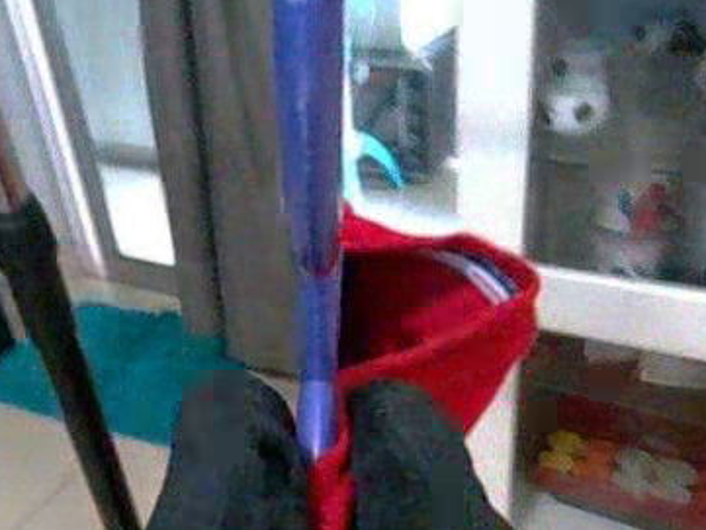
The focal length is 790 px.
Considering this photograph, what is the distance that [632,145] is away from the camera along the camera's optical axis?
0.687 metres

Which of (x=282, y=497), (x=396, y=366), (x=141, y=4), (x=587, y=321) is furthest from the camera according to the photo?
(x=141, y=4)

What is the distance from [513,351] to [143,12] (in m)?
1.040

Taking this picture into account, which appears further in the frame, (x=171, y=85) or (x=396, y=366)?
(x=171, y=85)

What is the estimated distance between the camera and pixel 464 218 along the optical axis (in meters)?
0.713

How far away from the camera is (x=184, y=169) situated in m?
1.127

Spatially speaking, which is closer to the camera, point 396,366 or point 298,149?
point 298,149

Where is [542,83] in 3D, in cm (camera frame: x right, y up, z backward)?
(14.9, 14.5, -66.7)

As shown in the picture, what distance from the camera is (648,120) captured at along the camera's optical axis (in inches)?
26.63

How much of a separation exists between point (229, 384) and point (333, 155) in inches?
1.13

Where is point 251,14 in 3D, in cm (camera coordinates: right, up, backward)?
(-12.8, 30.7, -97.8)

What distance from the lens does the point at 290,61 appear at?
0.070m

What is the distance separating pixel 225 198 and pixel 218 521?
1069 mm

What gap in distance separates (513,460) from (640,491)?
0.170 meters

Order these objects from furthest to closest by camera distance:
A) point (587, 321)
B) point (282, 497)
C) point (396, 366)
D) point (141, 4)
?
point (141, 4), point (587, 321), point (396, 366), point (282, 497)

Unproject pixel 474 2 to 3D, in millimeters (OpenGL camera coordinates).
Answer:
(89, 199, -632)

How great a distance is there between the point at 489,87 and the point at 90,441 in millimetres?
425

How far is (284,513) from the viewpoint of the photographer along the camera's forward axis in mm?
67

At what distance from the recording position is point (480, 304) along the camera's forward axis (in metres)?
0.125

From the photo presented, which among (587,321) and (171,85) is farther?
(171,85)

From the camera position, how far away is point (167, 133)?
1111 mm

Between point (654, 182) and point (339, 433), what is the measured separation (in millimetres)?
658

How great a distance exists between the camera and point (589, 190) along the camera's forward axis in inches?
27.99
